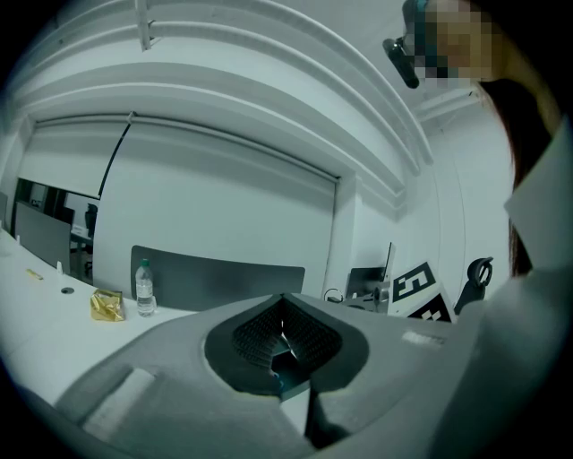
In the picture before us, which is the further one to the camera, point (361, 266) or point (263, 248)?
point (361, 266)

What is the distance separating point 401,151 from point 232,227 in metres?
1.527

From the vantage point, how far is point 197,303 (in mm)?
486

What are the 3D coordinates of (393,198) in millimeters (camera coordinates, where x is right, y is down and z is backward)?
(1424, -390, -1480)

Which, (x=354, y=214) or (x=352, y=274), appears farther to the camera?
(x=354, y=214)

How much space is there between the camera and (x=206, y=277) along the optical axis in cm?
50.6

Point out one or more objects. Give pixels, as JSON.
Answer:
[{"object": "container", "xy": [288, 378]}]

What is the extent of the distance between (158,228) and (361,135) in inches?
66.58

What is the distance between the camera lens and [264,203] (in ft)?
2.989

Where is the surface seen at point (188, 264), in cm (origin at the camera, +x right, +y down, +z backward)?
(-39.6, 14.7, -47.5)

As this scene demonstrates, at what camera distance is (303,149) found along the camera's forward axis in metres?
0.910

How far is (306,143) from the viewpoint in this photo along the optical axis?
33.33 inches

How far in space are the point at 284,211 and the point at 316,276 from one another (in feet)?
1.988

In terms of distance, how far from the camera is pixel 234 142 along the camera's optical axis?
82.3cm

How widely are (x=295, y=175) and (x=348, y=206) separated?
0.518 meters

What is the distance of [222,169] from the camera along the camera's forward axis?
0.793 metres

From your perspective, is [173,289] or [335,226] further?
[335,226]

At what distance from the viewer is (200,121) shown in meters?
0.678
